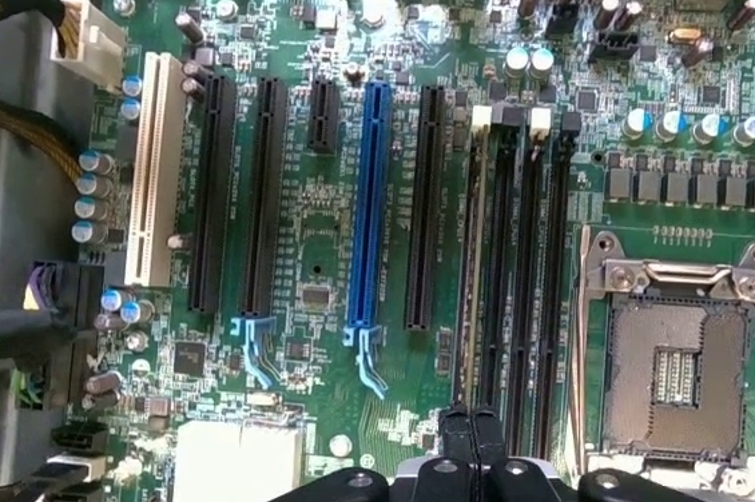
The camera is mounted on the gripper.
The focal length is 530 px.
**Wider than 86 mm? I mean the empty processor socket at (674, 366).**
nope

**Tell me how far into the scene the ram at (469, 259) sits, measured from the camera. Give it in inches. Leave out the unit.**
7.7

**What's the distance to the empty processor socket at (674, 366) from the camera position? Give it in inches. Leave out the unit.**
7.5

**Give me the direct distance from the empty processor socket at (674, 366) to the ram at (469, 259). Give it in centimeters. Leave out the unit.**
8.4

